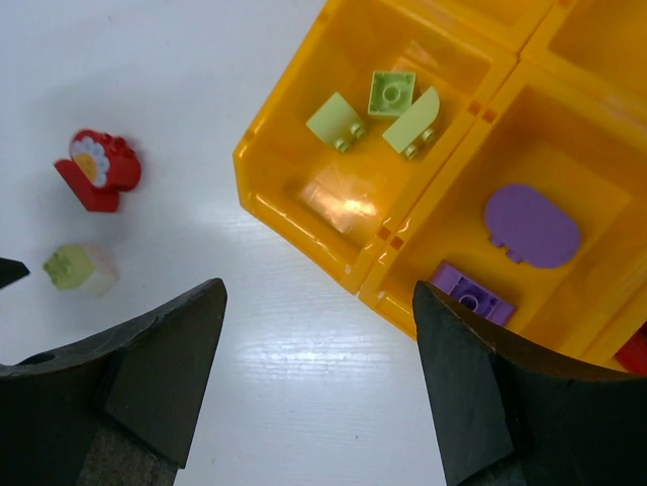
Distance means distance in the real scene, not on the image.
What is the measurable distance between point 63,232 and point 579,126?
0.469m

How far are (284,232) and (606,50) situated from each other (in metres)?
0.257

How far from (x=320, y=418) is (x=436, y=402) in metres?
0.245

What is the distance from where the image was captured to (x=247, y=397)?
356 millimetres

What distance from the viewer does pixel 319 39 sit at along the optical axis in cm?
24.9

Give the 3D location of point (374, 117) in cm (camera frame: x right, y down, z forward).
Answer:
(3.3, -9.4, 30.3)

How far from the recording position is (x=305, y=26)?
33.1 centimetres

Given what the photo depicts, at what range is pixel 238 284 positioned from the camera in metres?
0.355

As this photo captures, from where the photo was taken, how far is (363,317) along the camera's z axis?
0.322 m

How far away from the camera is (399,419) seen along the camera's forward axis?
316 mm

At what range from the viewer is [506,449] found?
0.229 ft

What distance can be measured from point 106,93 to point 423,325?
406 millimetres

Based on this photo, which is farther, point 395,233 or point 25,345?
point 25,345

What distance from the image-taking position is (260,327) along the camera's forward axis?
0.350 m

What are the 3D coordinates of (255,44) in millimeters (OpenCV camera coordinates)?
(-67, -172, 345)

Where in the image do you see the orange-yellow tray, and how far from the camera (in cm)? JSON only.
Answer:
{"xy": [265, 182], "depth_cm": 30.9}

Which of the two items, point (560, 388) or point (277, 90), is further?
point (277, 90)

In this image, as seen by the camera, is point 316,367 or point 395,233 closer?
point 395,233
